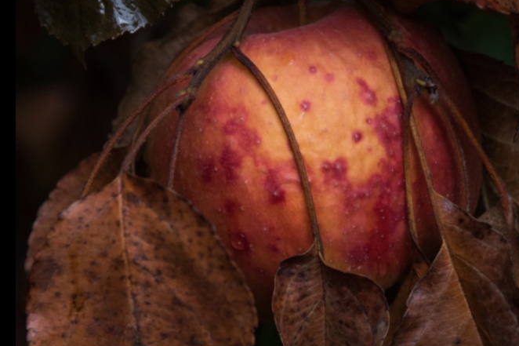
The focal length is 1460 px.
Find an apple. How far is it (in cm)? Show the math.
Position in the image: (328, 141)
Edge pixels: (149, 141), (477, 151)
Size in the image = sqrt((477 - 149)^2 + (151 - 141)^2) = 328 px
Real size ≈ 7.1 cm
Depth = focal length * real size / size in the image = 1460 * 7.1 / 328 = 31.6 cm
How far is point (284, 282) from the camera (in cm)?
30.9
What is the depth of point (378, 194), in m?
0.316
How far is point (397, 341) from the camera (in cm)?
30.9
